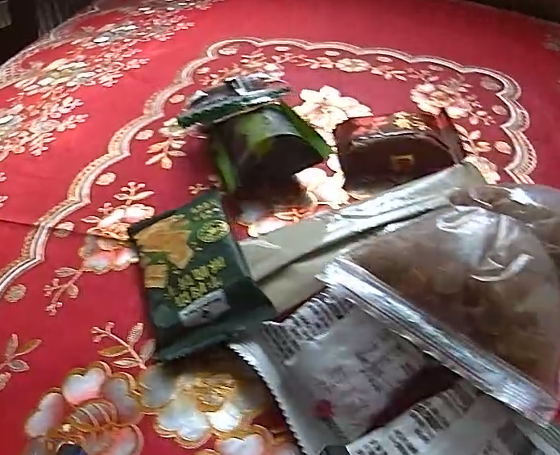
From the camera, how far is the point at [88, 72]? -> 44.2 centimeters
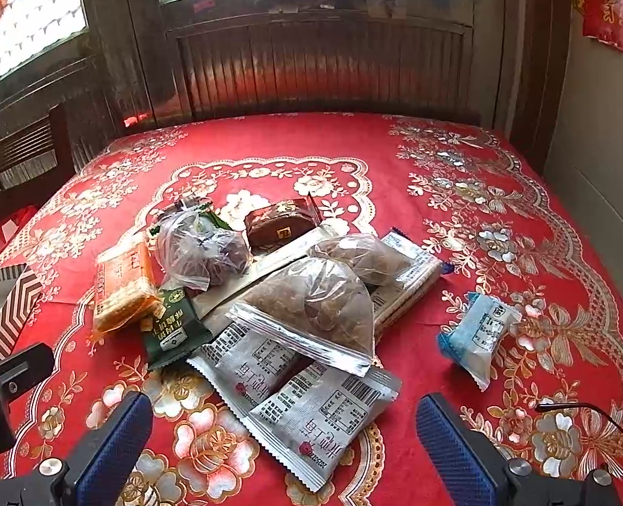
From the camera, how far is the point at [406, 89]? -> 65.0 centimeters
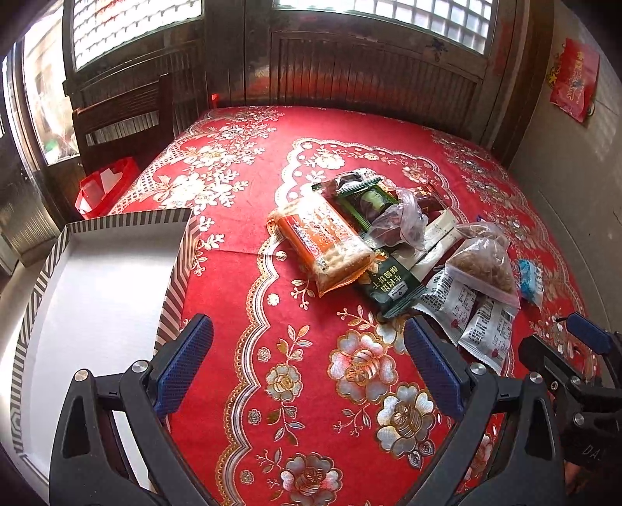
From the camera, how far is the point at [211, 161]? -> 35.7 centimeters
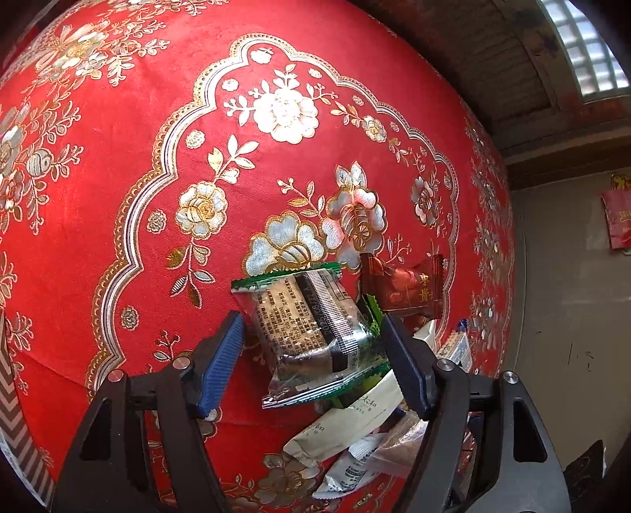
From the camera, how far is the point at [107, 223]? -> 9.2 centimeters
